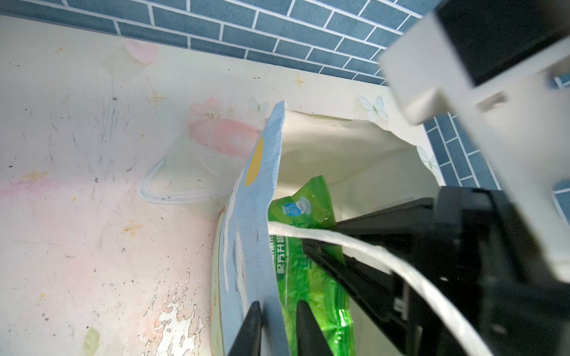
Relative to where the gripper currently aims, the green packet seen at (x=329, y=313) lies 3.1 cm to the right and 2.6 cm down.
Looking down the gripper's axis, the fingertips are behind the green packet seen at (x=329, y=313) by 1.3 cm.
